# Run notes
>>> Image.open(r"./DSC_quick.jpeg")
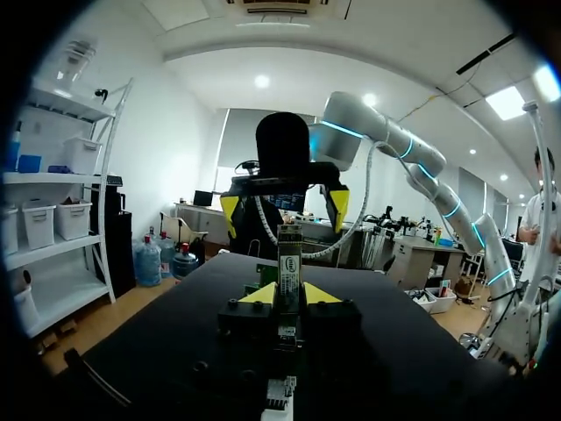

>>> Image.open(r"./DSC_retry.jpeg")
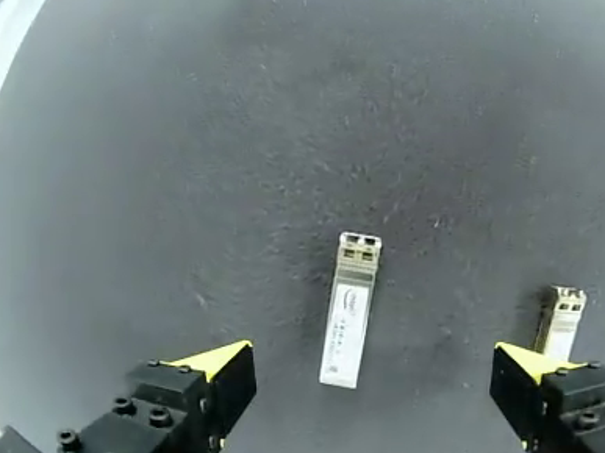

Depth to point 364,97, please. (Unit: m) 0.12
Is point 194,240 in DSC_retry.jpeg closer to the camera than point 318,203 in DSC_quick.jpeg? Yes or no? Yes.
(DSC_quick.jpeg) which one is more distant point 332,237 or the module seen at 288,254 point 332,237
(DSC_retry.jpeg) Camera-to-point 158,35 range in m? 0.14
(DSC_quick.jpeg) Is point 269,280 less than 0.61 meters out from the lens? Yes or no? Yes.
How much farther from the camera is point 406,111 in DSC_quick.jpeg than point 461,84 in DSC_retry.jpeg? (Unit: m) 1.83
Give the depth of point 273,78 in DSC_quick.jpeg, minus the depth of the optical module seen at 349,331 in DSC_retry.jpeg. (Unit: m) 1.81
